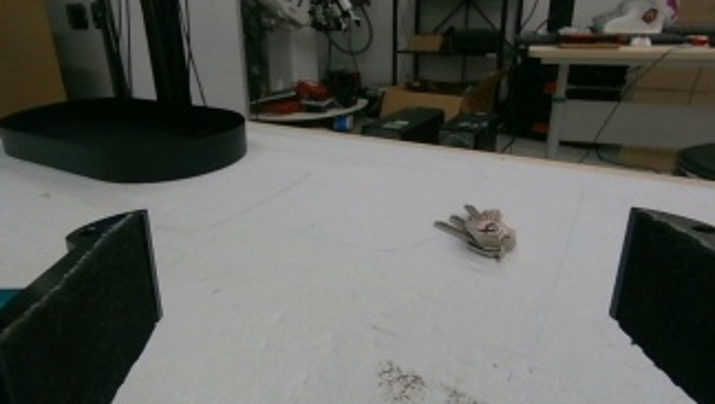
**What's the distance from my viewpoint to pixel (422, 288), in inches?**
9

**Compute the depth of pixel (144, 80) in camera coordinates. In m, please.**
1.82

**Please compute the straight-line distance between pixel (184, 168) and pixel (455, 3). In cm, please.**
308

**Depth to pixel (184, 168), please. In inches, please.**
15

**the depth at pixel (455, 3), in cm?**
311

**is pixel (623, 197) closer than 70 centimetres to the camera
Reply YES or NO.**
YES

